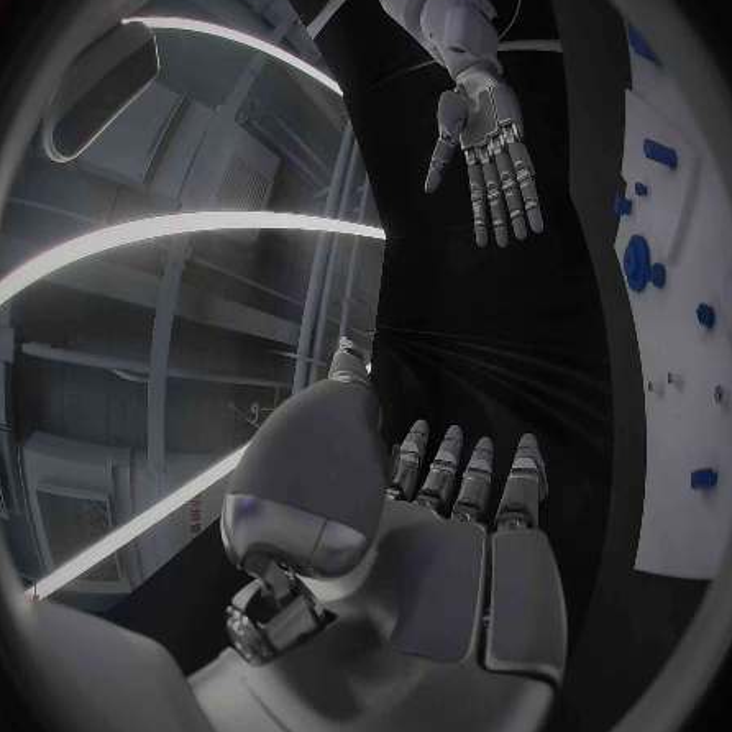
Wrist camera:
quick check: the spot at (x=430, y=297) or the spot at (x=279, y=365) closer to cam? the spot at (x=430, y=297)
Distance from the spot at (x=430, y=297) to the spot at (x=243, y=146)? roughly 2.43 meters
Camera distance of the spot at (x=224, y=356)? roughly 1.98 meters
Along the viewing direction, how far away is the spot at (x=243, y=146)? roughly 1.81 meters
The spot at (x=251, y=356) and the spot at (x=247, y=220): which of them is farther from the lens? the spot at (x=251, y=356)
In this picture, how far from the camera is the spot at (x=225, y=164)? roughly 1.73 meters
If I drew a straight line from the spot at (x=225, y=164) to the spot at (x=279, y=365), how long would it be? roughly 1.89 meters
